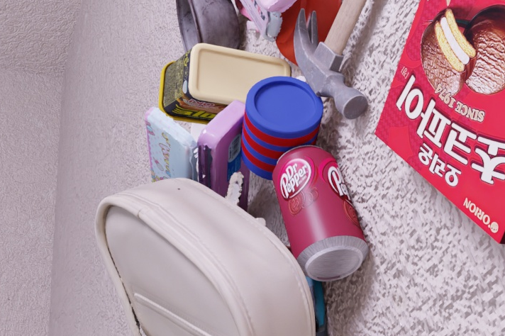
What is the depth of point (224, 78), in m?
0.734
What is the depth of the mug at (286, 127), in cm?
66.0
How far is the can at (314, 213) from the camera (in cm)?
58.4
